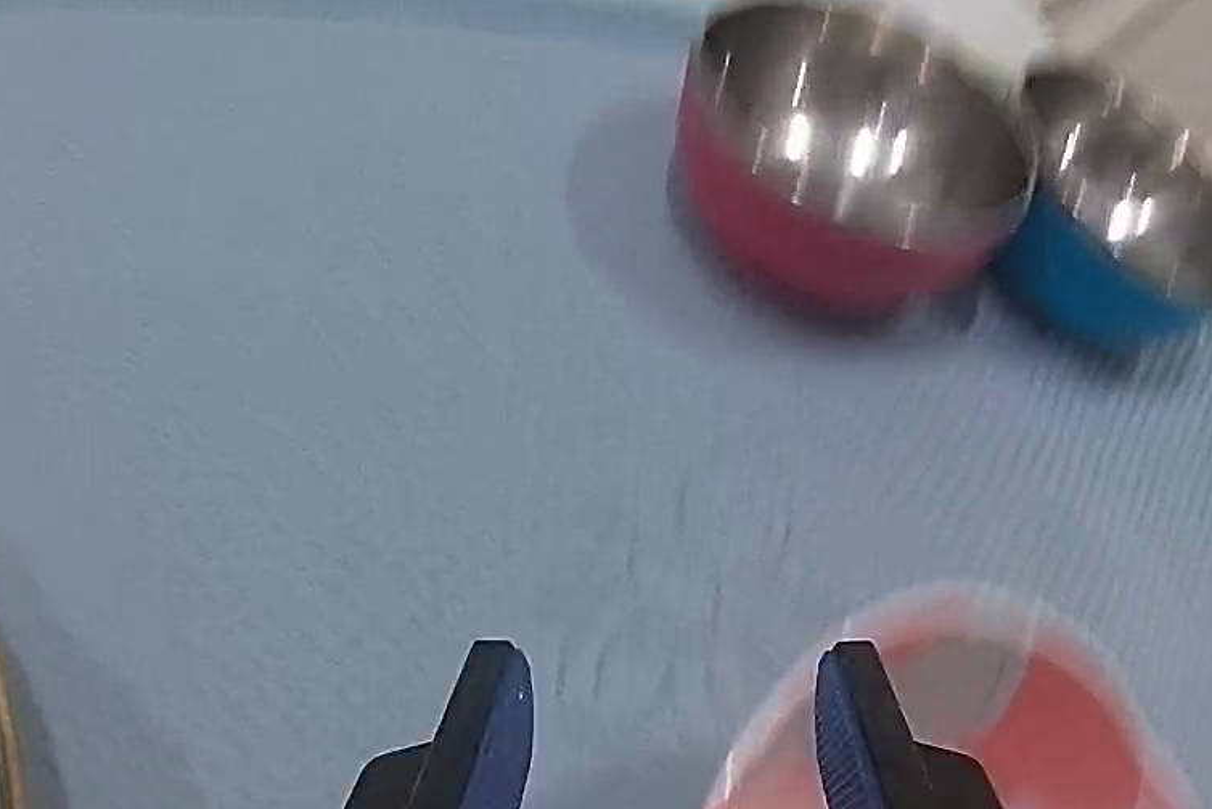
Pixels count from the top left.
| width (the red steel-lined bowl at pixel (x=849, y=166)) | 4.2 inches. |
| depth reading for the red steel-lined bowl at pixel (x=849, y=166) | 12.8 inches. |
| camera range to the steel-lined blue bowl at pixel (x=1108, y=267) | 12.0 inches. |
